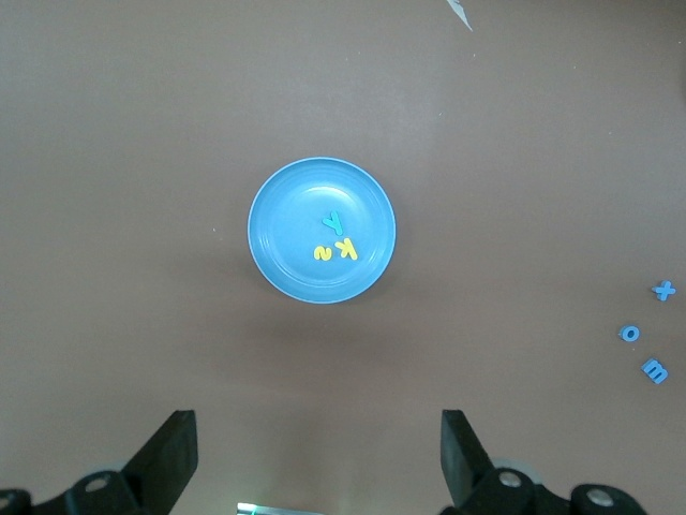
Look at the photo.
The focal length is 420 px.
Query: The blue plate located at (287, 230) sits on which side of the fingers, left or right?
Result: Left
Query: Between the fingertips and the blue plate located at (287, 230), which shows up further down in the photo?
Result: The fingertips
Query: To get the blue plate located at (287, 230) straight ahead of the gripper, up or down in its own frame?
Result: Up
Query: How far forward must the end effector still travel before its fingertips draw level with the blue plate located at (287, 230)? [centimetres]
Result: 42 centimetres
